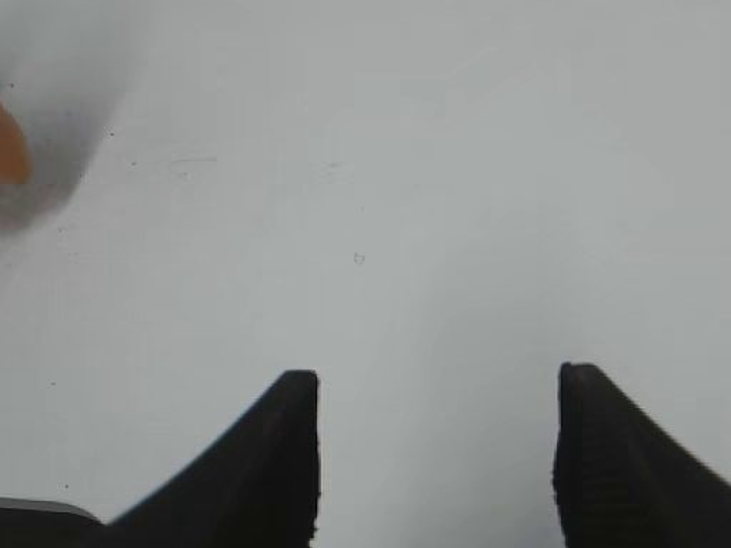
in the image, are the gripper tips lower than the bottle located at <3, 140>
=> yes
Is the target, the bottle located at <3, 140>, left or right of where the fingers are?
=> left
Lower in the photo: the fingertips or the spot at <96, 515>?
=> the spot at <96, 515>
